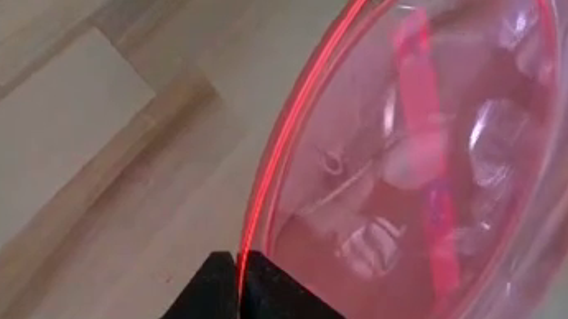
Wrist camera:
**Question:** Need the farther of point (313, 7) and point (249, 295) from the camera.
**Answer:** point (313, 7)

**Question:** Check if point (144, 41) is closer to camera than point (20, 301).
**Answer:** No.

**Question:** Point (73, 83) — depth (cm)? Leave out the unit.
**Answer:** 22.1

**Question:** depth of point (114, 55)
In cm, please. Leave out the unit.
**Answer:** 23.4

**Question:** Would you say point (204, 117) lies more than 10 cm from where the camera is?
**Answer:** Yes.

